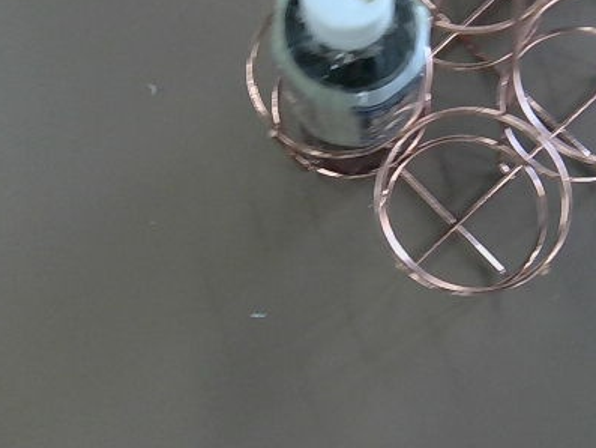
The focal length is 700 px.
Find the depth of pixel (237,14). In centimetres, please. 46.2 centimetres.
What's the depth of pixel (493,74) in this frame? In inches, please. 17.0 inches.
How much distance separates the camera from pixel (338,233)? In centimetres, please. 43.7 centimetres.
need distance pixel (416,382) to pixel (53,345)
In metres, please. 0.231 metres.
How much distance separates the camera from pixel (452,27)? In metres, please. 0.434 metres.
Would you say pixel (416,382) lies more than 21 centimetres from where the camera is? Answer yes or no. Yes.
